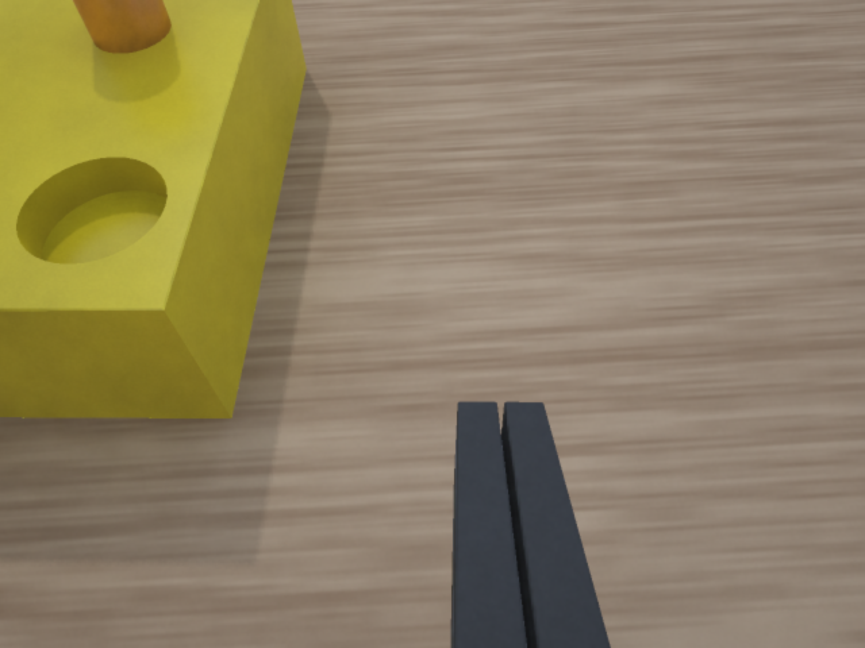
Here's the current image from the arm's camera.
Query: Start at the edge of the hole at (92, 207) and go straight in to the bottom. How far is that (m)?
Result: Roughly 0.016 meters.
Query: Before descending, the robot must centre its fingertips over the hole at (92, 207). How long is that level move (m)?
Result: Roughly 0.165 meters.
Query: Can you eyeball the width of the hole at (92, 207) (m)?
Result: Roughly 0.047 meters.
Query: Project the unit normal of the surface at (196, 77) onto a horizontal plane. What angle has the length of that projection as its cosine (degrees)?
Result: Roughly 90°.
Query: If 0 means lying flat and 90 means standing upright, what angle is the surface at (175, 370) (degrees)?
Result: Roughly 90°.
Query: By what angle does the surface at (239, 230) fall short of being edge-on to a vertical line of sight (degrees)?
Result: Roughly 0°.
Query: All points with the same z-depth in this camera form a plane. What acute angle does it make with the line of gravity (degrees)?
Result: Roughly 55°.
